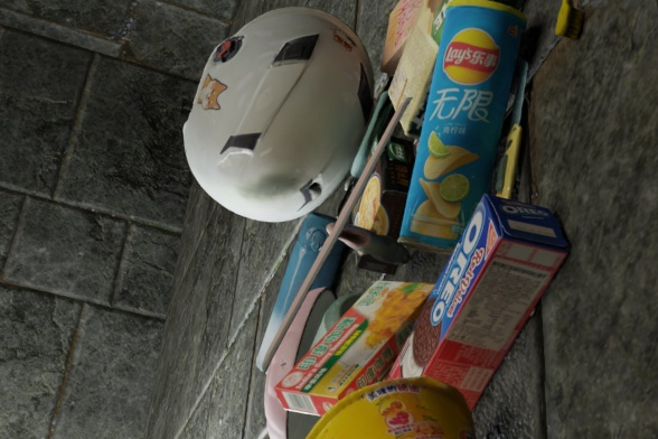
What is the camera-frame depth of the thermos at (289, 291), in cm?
131.4
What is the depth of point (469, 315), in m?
0.750
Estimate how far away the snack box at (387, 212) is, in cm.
109.0
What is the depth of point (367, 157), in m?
1.190
